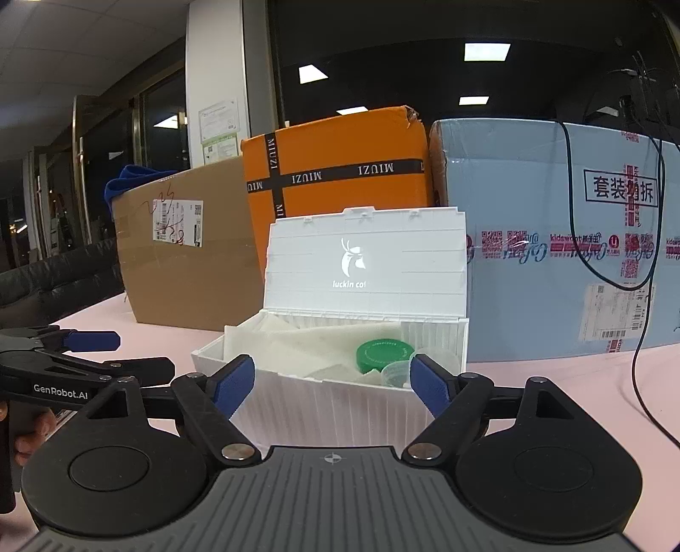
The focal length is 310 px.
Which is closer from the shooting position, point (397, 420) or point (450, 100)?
point (397, 420)

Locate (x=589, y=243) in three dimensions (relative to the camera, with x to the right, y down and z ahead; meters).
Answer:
(0.297, -0.046, 0.272)

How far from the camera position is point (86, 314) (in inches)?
28.83

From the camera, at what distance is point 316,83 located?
3.285 m

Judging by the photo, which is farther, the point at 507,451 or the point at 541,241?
the point at 541,241

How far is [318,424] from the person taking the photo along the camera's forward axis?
0.696 feet

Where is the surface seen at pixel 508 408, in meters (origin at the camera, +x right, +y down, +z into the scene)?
(0.054, 0.038, 0.081)

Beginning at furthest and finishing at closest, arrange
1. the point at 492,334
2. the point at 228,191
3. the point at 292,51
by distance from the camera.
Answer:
the point at 292,51 → the point at 228,191 → the point at 492,334

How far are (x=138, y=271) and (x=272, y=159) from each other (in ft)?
1.353

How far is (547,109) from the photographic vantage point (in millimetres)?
3062

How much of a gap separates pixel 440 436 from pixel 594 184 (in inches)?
14.37

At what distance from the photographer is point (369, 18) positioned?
7.170ft

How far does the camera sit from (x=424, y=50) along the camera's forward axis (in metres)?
2.800

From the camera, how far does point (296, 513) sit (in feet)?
0.134

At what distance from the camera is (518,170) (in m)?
0.280

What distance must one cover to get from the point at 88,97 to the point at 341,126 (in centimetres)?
319.2

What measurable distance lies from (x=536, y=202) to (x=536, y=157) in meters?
0.050

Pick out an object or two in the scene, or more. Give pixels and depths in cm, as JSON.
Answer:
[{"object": "green-lidded jar", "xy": [385, 353], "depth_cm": 25.5}]
